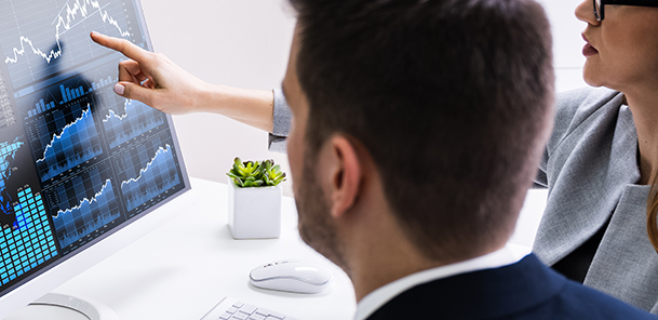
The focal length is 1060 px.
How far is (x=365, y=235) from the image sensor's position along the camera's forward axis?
789mm

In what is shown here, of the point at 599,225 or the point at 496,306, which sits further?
the point at 599,225

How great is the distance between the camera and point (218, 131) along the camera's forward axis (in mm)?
2879

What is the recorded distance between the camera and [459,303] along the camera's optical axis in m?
0.74

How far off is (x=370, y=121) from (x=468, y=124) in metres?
0.07

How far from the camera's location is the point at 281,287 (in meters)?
1.55

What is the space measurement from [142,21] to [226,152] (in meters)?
1.44

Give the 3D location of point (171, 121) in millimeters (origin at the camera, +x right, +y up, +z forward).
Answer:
(-235, 58, 1567)

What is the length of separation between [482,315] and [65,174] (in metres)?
0.76

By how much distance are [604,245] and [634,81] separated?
208 mm

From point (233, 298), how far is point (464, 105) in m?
0.84

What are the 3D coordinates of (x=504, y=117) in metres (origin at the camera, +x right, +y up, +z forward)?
(0.12, 0.03, 0.75)

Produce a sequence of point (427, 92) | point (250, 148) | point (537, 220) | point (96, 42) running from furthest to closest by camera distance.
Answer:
point (250, 148), point (537, 220), point (96, 42), point (427, 92)

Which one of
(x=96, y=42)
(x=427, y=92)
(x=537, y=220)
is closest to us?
(x=427, y=92)

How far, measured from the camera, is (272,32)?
9.19ft

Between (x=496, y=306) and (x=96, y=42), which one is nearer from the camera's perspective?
(x=496, y=306)

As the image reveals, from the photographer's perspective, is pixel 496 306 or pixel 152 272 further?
pixel 152 272

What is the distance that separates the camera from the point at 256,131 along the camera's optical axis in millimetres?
2882

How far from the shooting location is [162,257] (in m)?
1.64

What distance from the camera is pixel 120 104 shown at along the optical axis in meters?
1.45

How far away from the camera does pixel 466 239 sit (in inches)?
30.6

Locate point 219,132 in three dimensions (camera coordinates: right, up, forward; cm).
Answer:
(-30, 8, 288)

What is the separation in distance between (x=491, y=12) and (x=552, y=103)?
0.11m
